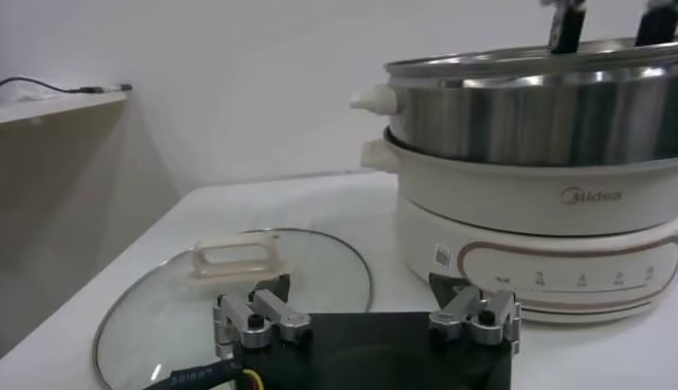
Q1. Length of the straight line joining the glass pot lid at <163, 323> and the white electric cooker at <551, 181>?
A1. About 14.6 in, straight-line.

